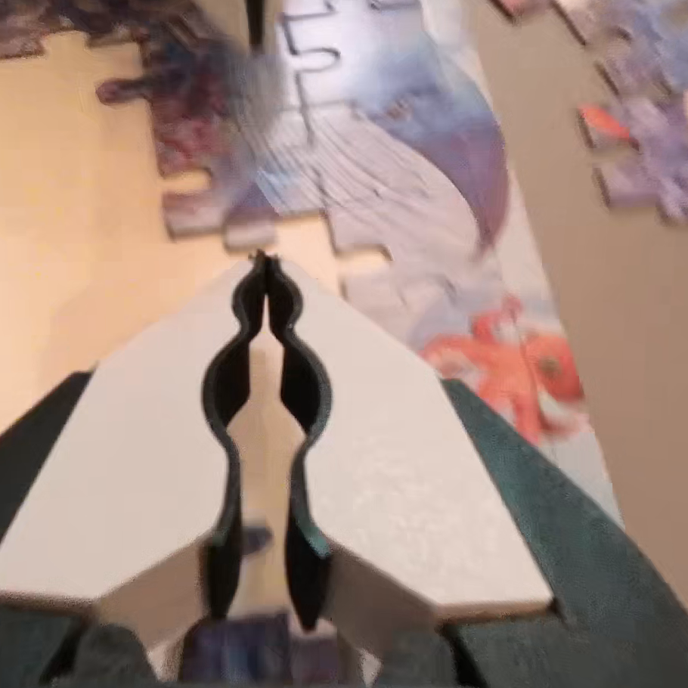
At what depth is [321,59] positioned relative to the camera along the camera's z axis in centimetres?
19.3

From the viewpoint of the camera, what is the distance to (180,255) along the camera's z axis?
0.565ft

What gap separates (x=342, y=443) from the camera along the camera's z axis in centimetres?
8.4

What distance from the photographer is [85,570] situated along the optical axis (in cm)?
6.5

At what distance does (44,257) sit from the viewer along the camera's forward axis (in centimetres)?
16.5

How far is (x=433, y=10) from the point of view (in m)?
0.20

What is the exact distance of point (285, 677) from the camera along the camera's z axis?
0.15m

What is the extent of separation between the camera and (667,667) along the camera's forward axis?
6.5cm
